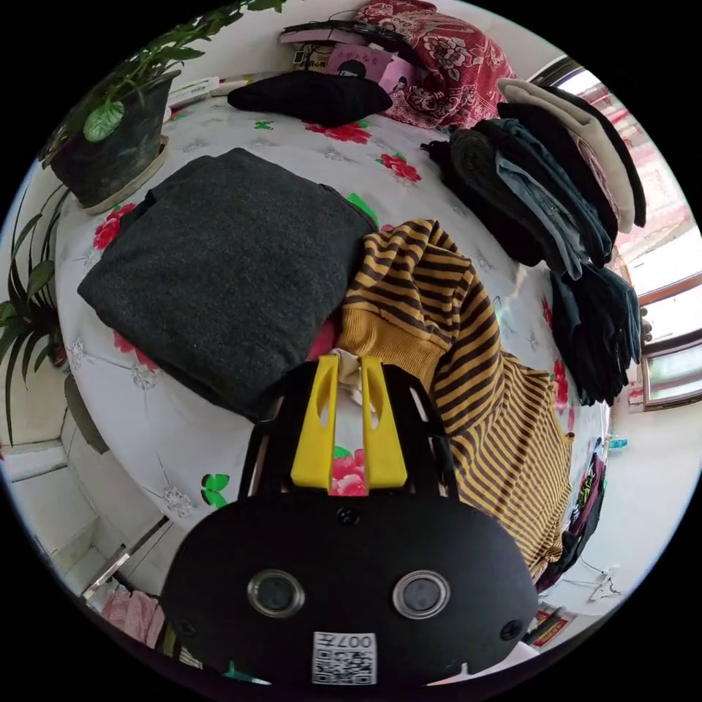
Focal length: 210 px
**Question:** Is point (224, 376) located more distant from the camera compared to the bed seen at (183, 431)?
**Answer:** No

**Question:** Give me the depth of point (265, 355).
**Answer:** Approximately 11.9 cm.

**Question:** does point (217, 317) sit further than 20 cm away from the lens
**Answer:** No

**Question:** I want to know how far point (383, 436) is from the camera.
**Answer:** Its depth is about 7.5 cm.

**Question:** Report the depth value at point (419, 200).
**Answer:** I'd estimate 27.0 cm.

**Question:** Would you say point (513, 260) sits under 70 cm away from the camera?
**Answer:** Yes

